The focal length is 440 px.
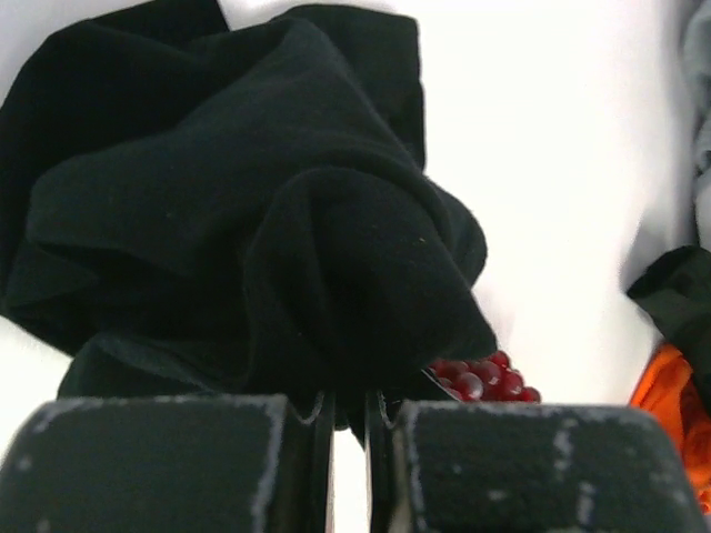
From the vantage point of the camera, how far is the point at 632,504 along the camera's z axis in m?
0.030

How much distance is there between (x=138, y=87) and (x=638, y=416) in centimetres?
24.3

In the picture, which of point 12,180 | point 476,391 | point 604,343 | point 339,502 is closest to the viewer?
point 339,502

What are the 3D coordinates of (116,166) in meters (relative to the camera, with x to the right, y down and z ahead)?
(-0.096, -0.041, 0.169)

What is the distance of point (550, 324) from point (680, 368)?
0.283 m

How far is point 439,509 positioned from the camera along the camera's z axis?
30 mm

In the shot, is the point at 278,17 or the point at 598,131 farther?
the point at 598,131

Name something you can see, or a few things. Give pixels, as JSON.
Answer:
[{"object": "cloth", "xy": [256, 222]}]

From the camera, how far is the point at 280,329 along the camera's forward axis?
0.105 meters

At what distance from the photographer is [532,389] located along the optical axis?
382 millimetres

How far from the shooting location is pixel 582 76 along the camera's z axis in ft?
1.313

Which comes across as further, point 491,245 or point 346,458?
point 491,245

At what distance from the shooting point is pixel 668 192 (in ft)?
1.700

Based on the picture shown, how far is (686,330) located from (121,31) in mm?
629

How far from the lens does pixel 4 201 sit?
0.196 meters

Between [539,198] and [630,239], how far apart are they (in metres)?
0.176

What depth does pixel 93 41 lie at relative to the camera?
20.1 centimetres

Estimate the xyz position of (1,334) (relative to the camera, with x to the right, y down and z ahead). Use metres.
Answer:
(-0.180, 0.033, 0.216)
